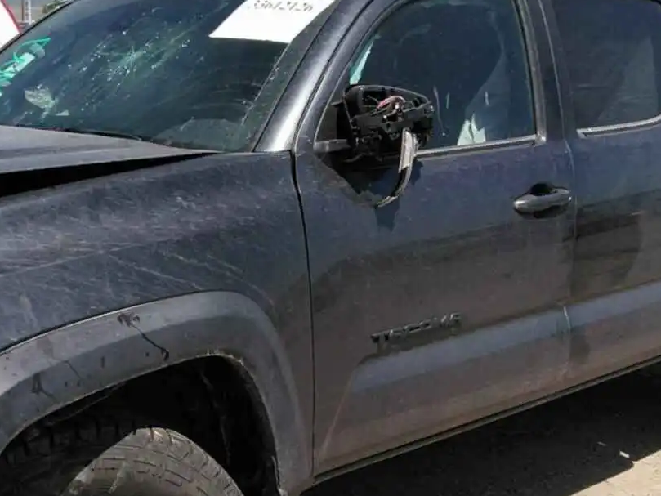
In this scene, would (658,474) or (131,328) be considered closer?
(131,328)

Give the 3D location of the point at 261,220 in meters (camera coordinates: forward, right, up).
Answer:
(2.87, -0.18, 0.07)

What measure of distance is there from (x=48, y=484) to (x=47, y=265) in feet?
1.59

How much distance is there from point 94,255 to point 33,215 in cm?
16

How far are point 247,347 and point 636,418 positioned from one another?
3513 mm

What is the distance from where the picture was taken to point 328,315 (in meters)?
3.01

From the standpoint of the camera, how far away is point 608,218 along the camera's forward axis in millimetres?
3951

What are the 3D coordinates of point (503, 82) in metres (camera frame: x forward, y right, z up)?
(3.76, 0.54, 0.52)

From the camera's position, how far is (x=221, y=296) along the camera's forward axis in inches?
106

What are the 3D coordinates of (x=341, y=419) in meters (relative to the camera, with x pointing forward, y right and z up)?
(3.11, 0.03, -0.47)

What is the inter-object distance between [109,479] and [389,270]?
106cm

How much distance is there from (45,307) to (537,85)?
203 centimetres

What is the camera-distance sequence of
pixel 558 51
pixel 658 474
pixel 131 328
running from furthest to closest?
pixel 658 474 > pixel 558 51 > pixel 131 328

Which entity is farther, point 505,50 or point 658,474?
point 658,474

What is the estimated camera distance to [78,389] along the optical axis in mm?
2362

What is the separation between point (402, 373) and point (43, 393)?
1.26 meters

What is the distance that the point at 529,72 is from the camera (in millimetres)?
3828

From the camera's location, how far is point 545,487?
479 centimetres

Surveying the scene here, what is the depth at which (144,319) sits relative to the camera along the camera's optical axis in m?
2.52

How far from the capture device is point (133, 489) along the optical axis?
2525 millimetres

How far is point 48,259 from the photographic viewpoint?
245 cm

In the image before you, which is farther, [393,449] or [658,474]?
[658,474]

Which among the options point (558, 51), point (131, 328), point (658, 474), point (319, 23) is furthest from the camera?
point (658, 474)
